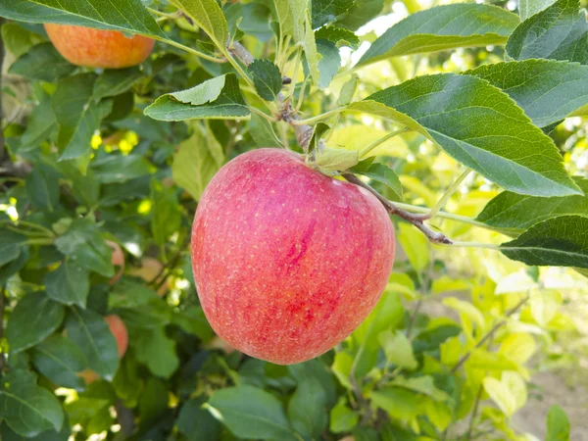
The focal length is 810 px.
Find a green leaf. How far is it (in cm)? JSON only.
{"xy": [476, 130], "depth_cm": 27.9}
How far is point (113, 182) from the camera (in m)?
0.592
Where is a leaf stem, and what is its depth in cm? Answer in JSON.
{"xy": [318, 117], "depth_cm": 31.5}
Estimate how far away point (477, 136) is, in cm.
27.9
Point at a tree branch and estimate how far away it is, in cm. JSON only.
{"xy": [489, 334], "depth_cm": 65.1}
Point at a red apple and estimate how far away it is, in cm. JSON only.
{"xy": [287, 257], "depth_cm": 31.6}
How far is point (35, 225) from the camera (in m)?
0.504
